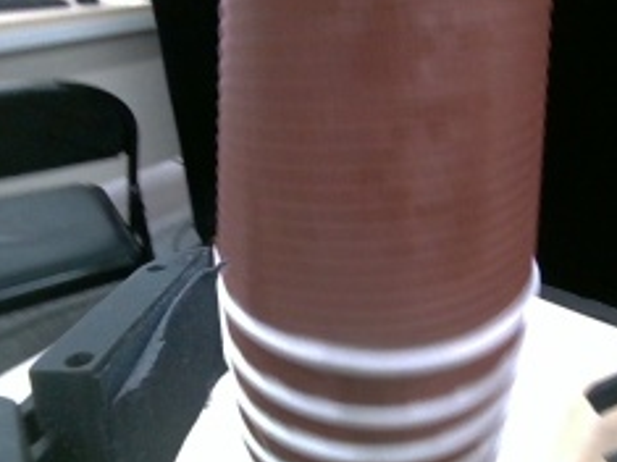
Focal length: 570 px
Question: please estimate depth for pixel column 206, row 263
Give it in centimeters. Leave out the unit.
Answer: 9.5

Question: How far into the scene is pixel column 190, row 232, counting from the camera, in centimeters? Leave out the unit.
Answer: 196.4

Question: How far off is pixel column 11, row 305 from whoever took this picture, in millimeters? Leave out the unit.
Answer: 1058

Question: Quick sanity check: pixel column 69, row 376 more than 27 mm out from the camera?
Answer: yep

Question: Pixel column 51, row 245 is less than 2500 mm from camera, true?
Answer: yep

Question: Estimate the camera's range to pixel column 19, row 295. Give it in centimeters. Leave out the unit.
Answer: 105.5

